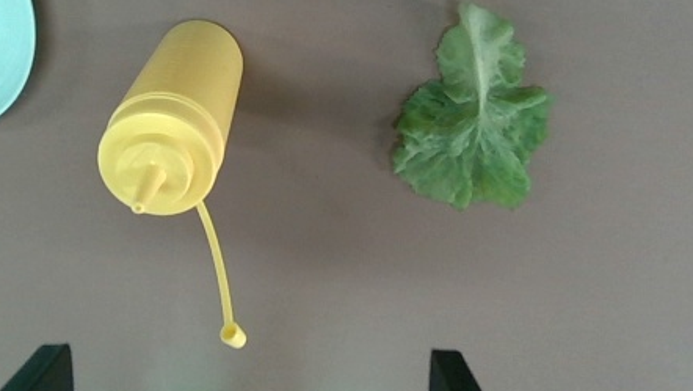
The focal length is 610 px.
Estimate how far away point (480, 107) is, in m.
0.445
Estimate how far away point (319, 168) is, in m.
0.498
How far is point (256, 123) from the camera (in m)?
0.481
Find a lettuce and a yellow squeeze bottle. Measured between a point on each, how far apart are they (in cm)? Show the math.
Lettuce: pixel (472, 126), depth ≈ 45.6 cm
Yellow squeeze bottle: pixel (162, 145), depth ≈ 29.8 cm
Gap in the image plane ≈ 19.8 cm
Depth gap = 45.6 - 29.8 = 15.8 cm
Distance = sqrt(gap in the image plane^2 + depth gap^2) = sqrt(19.8^2 + 15.8^2) = 25.3 cm
